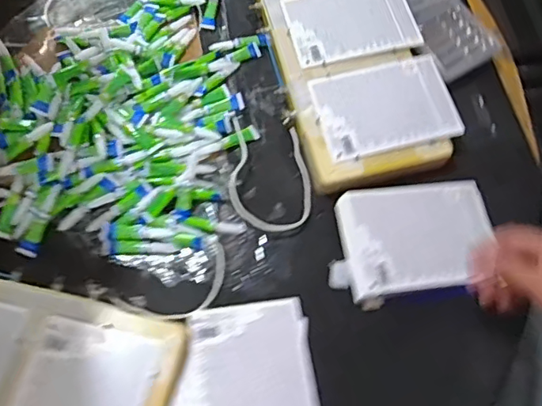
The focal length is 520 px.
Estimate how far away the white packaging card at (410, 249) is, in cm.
58.8
